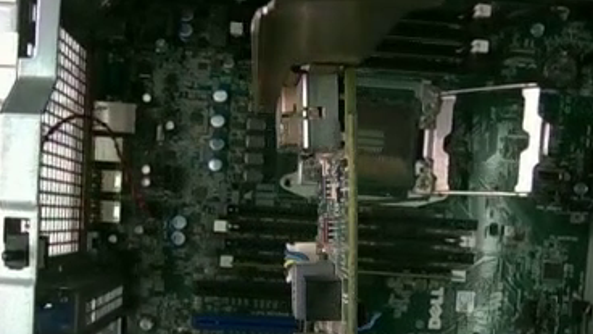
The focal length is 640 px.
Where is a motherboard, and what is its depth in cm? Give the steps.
Pixel: (458, 252)
Opposite edges: (106, 254), (584, 261)
Size in pixels = √((584 - 106)² + (261 - 254)²) = 478 px
True size ≈ 29.7 cm
Distance from the camera = focal length × true size / size in pixels = 640 × 29.7 / 478 = 39.8 cm
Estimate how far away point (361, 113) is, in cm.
38.6
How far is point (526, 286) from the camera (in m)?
0.40
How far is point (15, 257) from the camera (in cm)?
24.0
